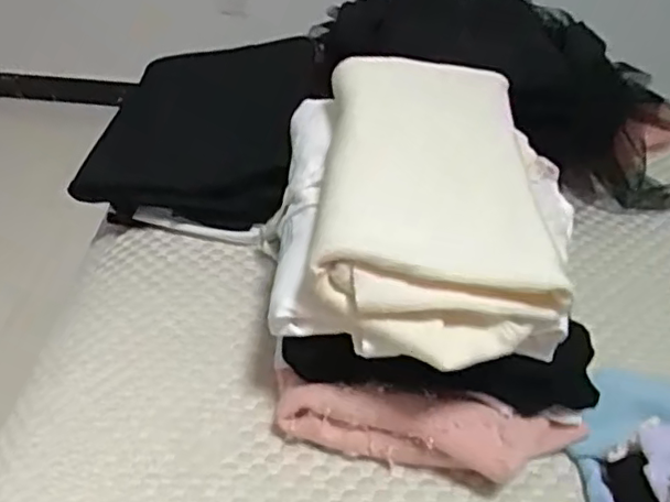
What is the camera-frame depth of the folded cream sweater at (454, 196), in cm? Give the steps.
Opposite edges: (438, 63), (440, 371)
Actual size across the view ≈ 27.1 cm
Size in the image = √((440 - 438)² + (371 - 63)²) = 308 px
Focal length ≈ 670 px
Depth = focal length × actual size / size in the image = 670 × 27.1 / 308 = 59.0 cm
